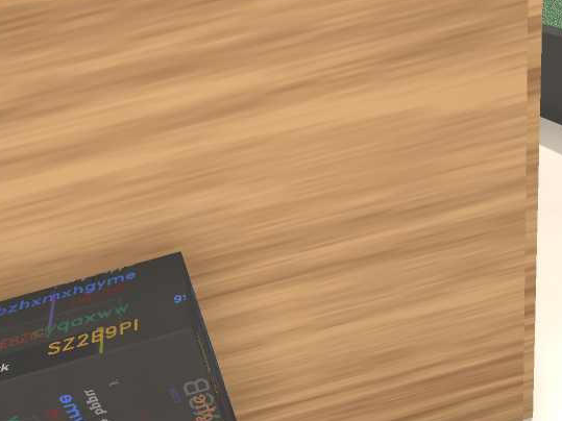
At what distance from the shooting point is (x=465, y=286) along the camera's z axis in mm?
371

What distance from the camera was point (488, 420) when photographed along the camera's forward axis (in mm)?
434

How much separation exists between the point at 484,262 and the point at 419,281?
0.125ft

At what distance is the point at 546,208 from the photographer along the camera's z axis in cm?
64.4

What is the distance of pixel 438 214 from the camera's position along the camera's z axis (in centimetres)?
34.3

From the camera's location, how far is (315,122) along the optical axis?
0.303 meters

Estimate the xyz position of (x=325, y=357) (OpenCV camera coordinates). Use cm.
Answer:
(2.6, 8.7, 38.0)

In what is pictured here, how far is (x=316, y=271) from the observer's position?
34.7cm

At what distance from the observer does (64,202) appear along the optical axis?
30.1 centimetres

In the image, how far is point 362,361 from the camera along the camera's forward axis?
1.269 feet

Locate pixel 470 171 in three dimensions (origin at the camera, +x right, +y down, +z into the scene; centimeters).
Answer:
(9.8, -2.0, 33.3)

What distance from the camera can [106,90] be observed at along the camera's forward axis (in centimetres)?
27.8

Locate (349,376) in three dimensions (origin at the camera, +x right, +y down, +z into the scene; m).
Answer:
(0.042, 0.101, 0.391)
